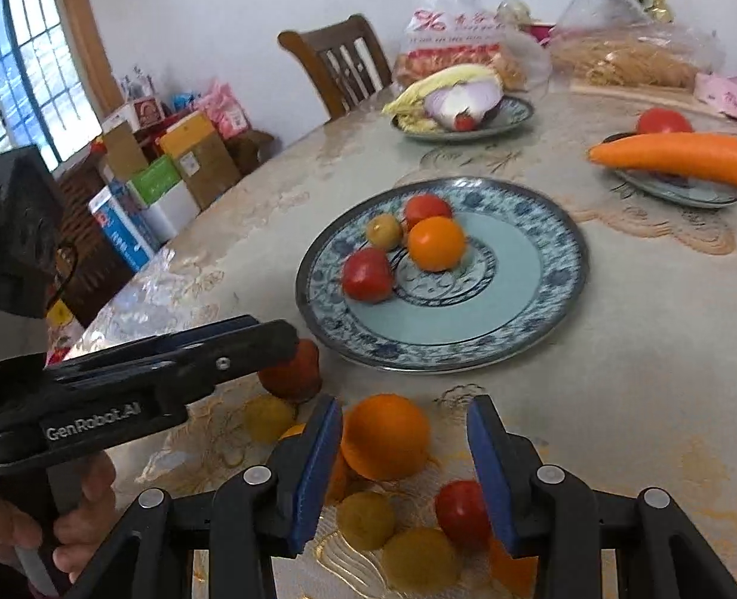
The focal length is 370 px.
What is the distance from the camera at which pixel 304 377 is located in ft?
0.557

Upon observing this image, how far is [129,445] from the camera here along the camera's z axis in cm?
19.1

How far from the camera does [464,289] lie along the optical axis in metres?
0.201

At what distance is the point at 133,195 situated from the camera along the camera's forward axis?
1.329 metres

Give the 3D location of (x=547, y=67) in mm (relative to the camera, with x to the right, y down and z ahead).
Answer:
(294, -406, 485)

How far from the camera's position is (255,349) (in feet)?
0.477

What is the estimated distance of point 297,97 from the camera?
143.1 centimetres

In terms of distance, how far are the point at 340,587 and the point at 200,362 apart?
102 mm

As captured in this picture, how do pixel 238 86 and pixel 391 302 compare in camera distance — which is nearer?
pixel 391 302

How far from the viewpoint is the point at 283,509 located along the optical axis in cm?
6.9

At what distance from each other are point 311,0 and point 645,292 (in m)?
1.495

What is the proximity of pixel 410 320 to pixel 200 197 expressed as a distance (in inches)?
65.89

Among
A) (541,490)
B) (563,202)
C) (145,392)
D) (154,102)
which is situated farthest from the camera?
(154,102)

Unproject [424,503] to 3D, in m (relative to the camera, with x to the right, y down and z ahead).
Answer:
(0.021, 0.082, 0.130)

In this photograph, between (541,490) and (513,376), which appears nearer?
(541,490)

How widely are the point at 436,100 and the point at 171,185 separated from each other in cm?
149.3

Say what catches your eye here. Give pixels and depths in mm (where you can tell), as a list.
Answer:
- long orange carrot [687,158]: 188 mm
- small plate [705,195]
- larger yellow fruit [421,558]: 97 mm
- red tomato [664,120]: 216 mm
- small red fruit [463,513]: 105 mm

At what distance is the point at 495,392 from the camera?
0.157m
